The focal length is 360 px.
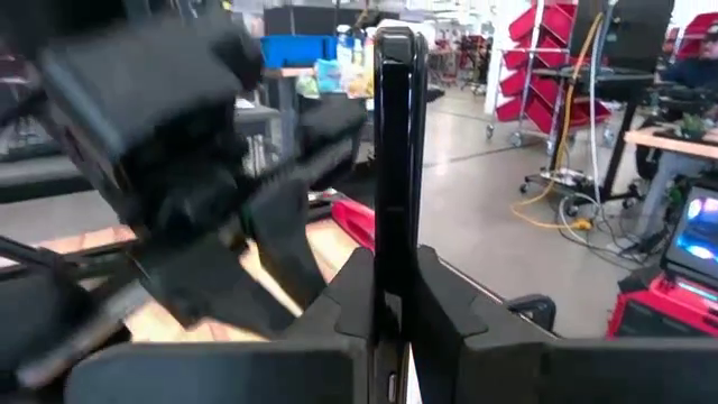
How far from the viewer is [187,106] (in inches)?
4.89

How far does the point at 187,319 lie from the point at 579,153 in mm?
4105

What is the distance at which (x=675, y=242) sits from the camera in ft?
6.132

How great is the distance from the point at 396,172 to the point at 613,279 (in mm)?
2730

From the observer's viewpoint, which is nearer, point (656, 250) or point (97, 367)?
point (97, 367)

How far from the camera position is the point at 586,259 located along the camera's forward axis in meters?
2.449

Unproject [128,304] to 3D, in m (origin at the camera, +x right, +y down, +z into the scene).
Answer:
(-0.091, 0.041, 0.148)

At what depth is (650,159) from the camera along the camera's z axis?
104.99 inches

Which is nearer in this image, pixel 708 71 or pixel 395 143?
pixel 395 143

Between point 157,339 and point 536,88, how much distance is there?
159.45 inches

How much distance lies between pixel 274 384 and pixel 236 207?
141 mm

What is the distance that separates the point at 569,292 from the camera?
7.020 ft

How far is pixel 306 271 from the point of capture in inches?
6.70

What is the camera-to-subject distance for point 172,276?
148mm

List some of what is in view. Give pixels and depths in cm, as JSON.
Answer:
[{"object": "black phone", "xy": [395, 157], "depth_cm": 7.6}]

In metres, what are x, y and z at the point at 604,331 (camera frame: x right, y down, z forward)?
(1.292, 0.646, 1.846)

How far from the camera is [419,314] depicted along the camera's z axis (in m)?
0.086

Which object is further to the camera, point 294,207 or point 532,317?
point 532,317
